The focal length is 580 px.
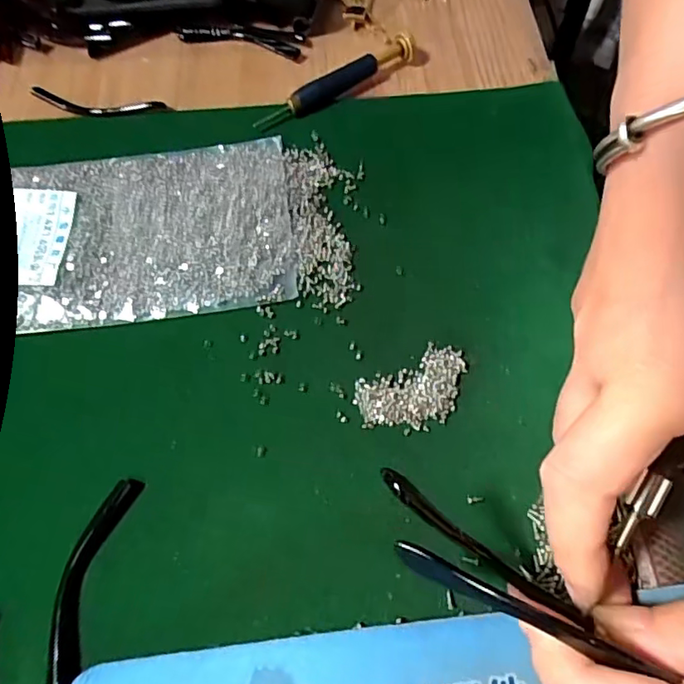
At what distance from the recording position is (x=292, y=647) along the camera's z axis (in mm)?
181

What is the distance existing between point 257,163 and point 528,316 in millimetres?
142

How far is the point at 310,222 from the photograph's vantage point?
0.261m

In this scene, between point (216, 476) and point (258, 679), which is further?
point (216, 476)

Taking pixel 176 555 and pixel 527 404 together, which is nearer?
pixel 176 555

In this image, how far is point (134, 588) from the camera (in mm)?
196

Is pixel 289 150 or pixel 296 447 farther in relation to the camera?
pixel 289 150

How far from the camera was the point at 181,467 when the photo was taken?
21.5 cm

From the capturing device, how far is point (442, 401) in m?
0.219

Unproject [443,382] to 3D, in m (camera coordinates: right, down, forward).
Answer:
(0.039, 0.015, 0.223)

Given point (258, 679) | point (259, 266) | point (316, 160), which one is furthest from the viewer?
point (316, 160)

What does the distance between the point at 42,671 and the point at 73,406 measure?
0.295 ft

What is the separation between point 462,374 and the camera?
226 millimetres

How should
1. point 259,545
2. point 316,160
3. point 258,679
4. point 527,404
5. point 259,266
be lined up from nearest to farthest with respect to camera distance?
point 258,679
point 259,545
point 527,404
point 259,266
point 316,160

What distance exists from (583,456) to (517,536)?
6.7 centimetres

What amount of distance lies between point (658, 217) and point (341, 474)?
0.130 metres

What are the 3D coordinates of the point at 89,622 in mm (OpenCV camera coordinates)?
(-83, 91, 190)

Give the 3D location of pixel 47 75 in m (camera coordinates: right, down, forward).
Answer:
(-0.161, -0.146, 0.318)

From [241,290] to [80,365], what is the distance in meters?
0.071

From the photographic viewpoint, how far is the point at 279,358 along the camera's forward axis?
0.763 ft

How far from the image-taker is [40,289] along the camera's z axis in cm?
24.3

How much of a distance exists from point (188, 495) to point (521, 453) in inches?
4.84

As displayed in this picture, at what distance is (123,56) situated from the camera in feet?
1.059
